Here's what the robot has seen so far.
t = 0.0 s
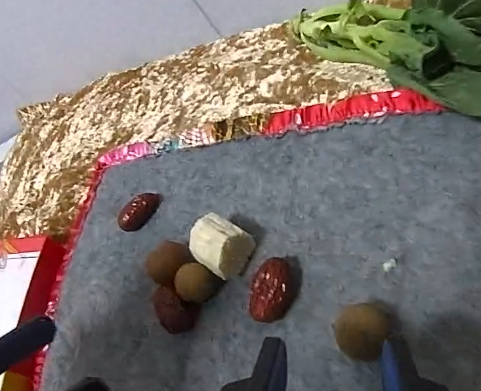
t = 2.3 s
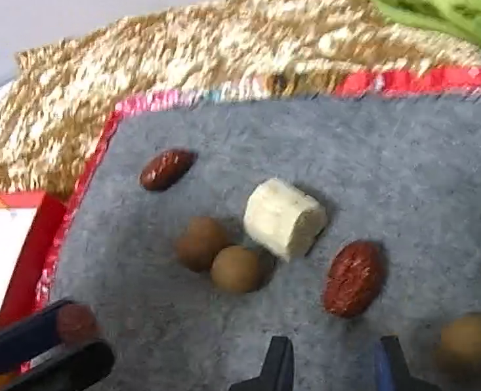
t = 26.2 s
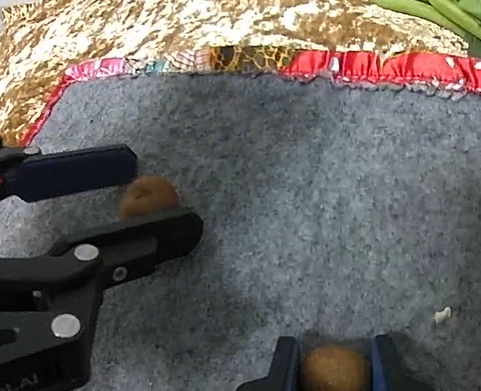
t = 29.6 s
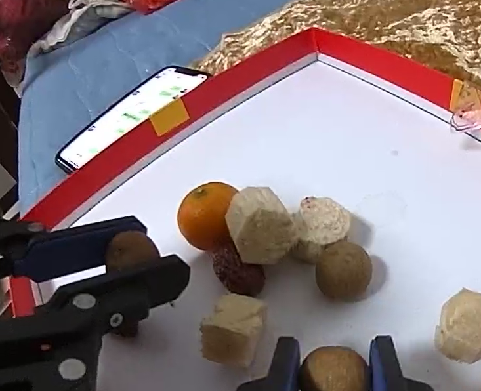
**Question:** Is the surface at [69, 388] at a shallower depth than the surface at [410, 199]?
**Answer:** Yes.

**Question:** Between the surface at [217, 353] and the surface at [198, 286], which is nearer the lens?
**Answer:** The surface at [217, 353].

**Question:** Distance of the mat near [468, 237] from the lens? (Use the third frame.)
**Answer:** 9.4 cm.

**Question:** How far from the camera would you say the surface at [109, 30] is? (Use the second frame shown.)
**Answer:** 37.0 cm.

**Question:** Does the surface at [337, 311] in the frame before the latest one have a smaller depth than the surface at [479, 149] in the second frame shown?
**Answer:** Yes.

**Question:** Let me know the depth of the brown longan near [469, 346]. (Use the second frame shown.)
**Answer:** 9.8 cm.

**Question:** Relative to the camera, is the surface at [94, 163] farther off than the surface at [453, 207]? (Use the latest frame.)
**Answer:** Yes.

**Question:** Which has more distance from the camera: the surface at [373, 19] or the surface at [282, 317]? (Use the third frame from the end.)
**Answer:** The surface at [373, 19].

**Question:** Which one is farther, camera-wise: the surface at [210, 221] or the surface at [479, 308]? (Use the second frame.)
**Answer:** The surface at [210, 221].

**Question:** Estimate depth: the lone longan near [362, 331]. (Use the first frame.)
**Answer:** 12.9 cm.

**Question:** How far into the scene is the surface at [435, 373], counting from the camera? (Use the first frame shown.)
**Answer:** 11.7 cm.

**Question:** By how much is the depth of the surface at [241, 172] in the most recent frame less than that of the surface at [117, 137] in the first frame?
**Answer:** 12.9 cm.

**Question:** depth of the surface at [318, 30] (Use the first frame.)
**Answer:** 23.2 cm.

